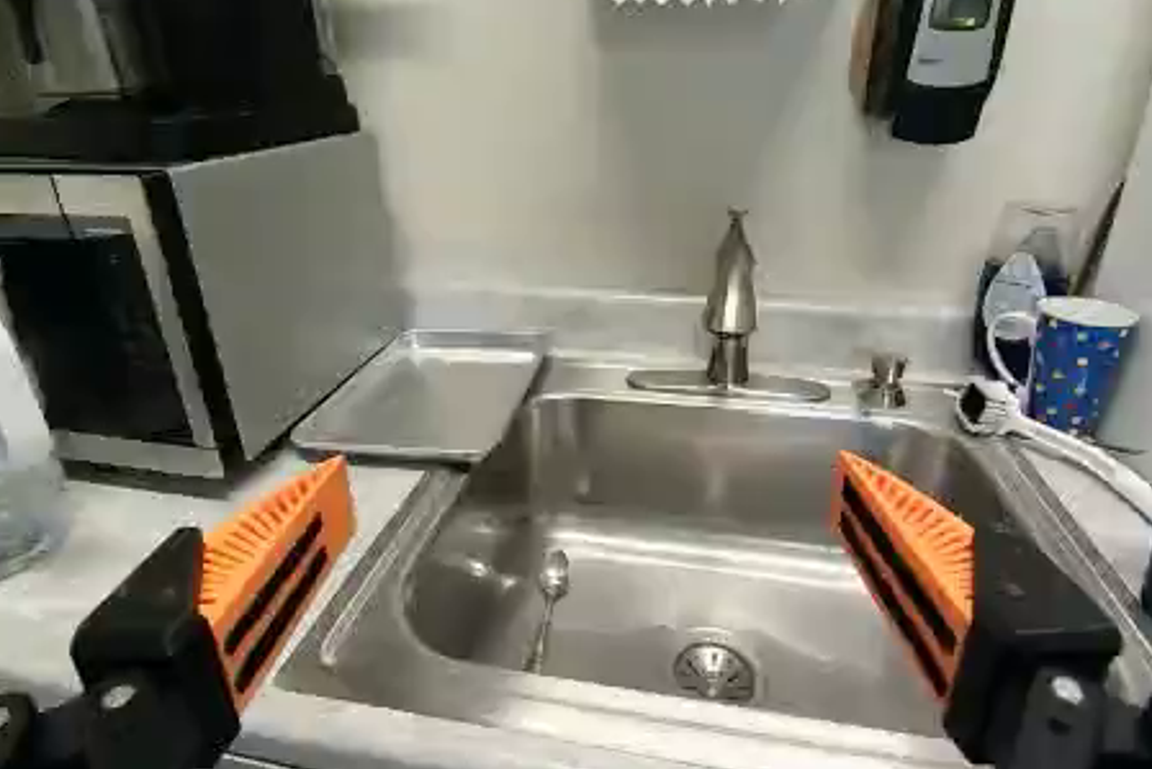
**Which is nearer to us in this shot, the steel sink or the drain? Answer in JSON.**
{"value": "drain"}

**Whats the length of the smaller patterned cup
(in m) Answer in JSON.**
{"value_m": 0.148}

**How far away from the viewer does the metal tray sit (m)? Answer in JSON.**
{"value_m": 0.773}

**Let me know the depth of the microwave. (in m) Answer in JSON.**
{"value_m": 0.669}

